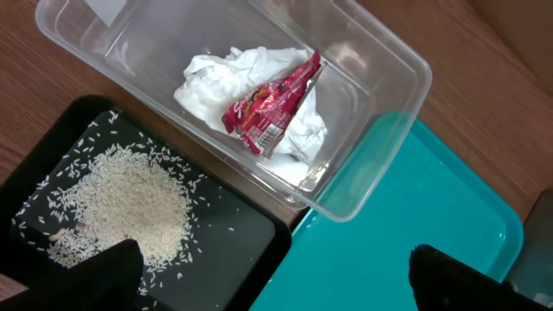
(1) Measure the gap from the fingertips to the red snack wrapper.
Solution: 8.9 inches.
(2) Give a pixel on a crumpled white napkin, and its distance along the optical axis in inches.
Solution: (x=216, y=78), 11.9 inches
